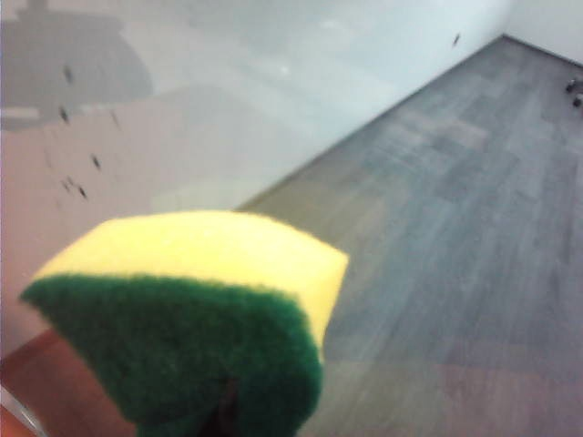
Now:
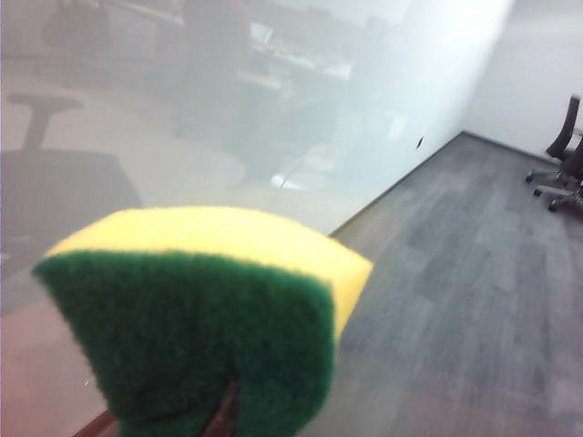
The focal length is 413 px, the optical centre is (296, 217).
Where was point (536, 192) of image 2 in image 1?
[576, 102]
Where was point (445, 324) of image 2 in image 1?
[464, 225]
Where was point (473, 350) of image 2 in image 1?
[489, 250]
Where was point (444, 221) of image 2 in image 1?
[474, 126]
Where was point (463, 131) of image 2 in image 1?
[504, 34]
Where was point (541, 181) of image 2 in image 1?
[581, 90]
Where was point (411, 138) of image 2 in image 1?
[447, 34]
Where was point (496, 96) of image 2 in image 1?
out of view
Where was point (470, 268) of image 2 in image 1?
[496, 173]
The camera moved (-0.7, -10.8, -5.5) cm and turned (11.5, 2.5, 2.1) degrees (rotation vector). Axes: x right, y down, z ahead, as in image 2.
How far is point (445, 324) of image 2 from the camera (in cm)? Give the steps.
Same point in image 1: (464, 225)
Lens distortion: small
Corrected for the turn = (464, 225) rotated by (-11.5, -2.5, -2.1) degrees = (449, 303)
Parallax in y = 303 - 324 = -21 px
Pixels from centre = 303 - 217 = 86 px
Depth = (focal length × move down - pixels from centre × move ahead) / parallax = (413 × (-10.8) - 86 × (-5.5)) / (-21) = (-4460.4 - (-473)) / (-21) = -3987.4 / (-21) = 189.9 cm
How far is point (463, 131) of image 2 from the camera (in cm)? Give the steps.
Same point in image 1: (504, 34)
Lens distortion: small
Corrected for the turn = (504, 34) rotated by (-11.5, -2.5, -2.1) degrees = (465, 122)
Parallax in y = 122 - 131 = -9 px, too small to triangulate
Depth ≈ 573.0 cm
